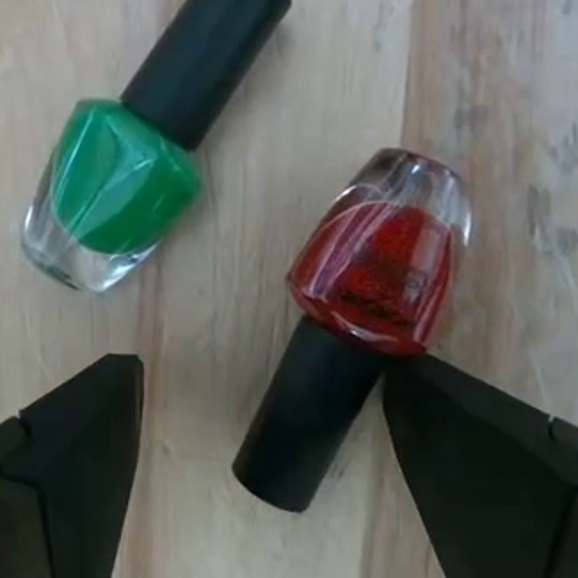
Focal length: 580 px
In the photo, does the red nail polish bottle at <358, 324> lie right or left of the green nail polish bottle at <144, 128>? right
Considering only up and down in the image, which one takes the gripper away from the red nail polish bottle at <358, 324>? down
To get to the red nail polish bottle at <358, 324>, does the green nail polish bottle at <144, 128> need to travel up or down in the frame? down
